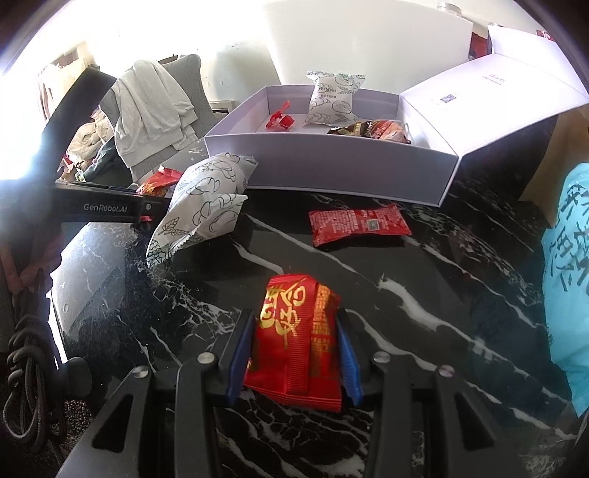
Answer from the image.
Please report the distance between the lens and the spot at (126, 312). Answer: Roughly 5.3 in.
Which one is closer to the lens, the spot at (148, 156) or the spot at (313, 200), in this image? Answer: The spot at (313, 200).
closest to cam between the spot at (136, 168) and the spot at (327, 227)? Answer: The spot at (327, 227).
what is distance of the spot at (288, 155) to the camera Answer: Roughly 6.8 in.
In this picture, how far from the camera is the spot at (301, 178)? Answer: Roughly 7.5 in.
